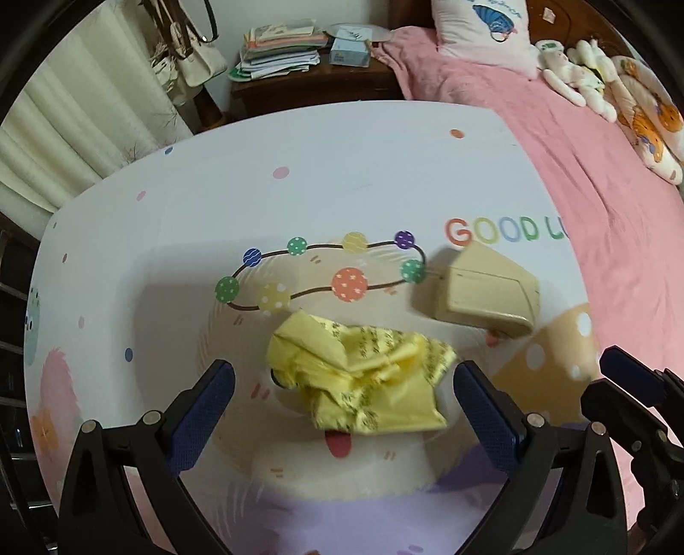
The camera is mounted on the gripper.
crumpled yellow wrapper (x, y): <364, 369>
Euclidean distance the dark nightstand at <308, 81> to point <329, 360>: 71.4 centimetres
pixel of the beige folded paper box: <487, 295>
farther target (point <155, 146>, the cartoon-printed table at <171, 222>): point <155, 146>
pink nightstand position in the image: can't see any pink nightstand
